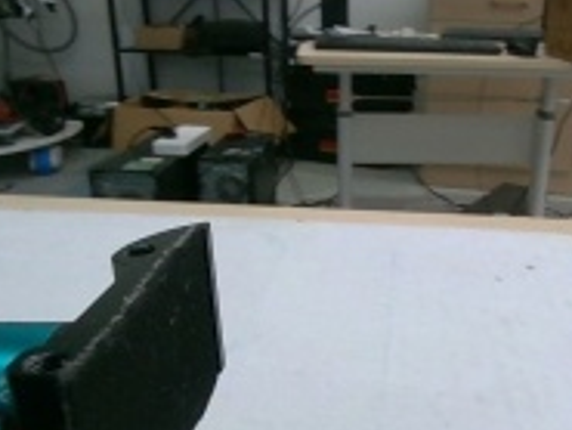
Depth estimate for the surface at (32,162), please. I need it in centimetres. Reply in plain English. It's roughly 307 cm from the lens.
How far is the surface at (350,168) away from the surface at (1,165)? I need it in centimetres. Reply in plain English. Straight line: 172 cm.
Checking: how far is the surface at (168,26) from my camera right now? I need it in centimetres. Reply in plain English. Roughly 336 cm from the viewpoint.
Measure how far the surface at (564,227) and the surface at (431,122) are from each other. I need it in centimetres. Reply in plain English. Just about 148 cm.
